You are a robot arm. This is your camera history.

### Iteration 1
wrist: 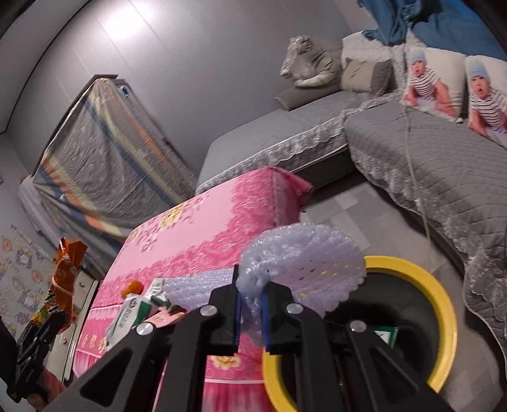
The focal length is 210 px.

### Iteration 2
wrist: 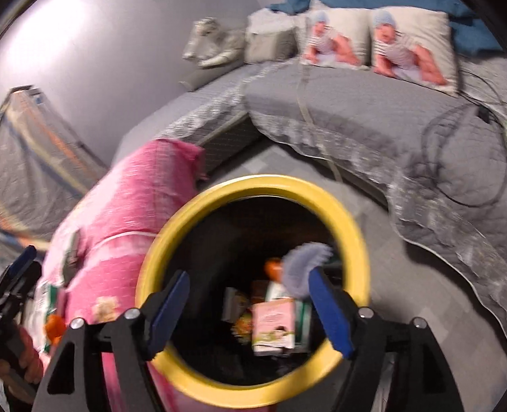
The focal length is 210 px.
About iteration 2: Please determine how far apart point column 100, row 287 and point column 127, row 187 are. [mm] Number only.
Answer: 242
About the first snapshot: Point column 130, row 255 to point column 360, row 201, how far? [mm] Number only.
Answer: 1180
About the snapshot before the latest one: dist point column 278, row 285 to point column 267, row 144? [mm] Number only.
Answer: 1150
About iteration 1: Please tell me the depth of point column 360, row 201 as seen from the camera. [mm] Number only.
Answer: 1077
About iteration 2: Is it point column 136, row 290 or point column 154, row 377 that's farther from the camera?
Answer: point column 136, row 290
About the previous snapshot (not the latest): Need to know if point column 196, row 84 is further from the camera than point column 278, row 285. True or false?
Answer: true
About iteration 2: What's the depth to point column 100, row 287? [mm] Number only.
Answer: 222
